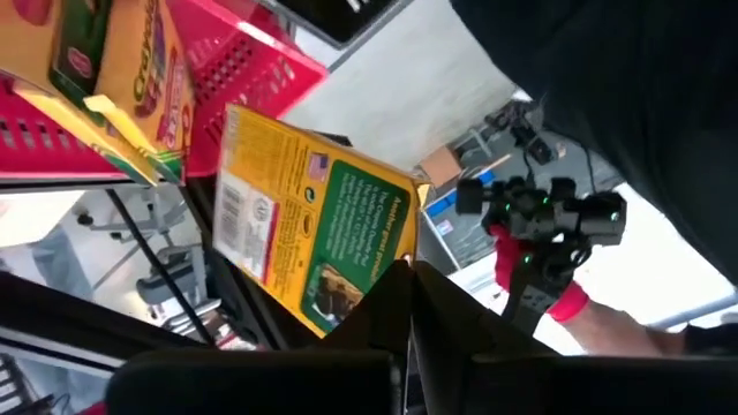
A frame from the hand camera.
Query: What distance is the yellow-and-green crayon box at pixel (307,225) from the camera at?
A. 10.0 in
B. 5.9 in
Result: B.
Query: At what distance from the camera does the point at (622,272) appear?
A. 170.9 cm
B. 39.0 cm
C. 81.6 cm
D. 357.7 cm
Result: D.
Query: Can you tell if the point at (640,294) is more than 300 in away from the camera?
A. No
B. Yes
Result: A.
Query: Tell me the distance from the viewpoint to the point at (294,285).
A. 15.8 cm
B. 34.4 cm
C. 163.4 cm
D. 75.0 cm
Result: A.
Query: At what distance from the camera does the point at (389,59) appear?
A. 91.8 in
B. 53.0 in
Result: A.
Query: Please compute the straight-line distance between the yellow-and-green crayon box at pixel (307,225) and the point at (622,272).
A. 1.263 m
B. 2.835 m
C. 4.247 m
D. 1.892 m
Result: C.
